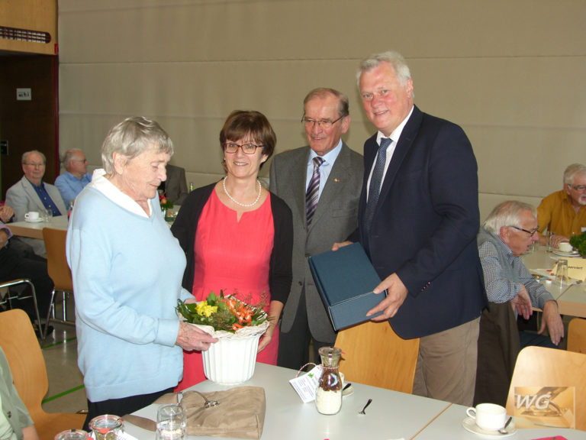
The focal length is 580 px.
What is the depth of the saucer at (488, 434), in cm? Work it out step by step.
Edge pixels: (462, 425), (516, 431)
True span ≈ 17.0 cm
Span in the image = sqrt((516 - 462)^2 + (431 - 425)^2) = 54 px
Depth = focal length * true span / span in the image = 580 * 17.0 / 54 = 182.6 cm
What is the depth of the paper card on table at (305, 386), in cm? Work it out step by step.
Edge pixels: (314, 365), (313, 401)
True span ≈ 13.1 cm
Span in the image = sqrt((314 - 313)^2 + (401 - 365)^2) = 36 px
Depth = focal length * true span / span in the image = 580 * 13.1 / 36 = 211.1 cm
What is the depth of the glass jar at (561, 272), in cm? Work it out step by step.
Edge pixels: (561, 259), (561, 285)
True span ≈ 19.5 cm
Span in the image = 285 - 259 = 26 px
Depth = focal length * true span / span in the image = 580 * 19.5 / 26 = 435.0 cm
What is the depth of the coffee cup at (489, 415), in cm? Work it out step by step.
Edge pixels: (467, 415), (507, 415)
True span ≈ 12.5 cm
Span in the image = 507 - 467 = 40 px
Depth = focal length * true span / span in the image = 580 * 12.5 / 40 = 181.2 cm
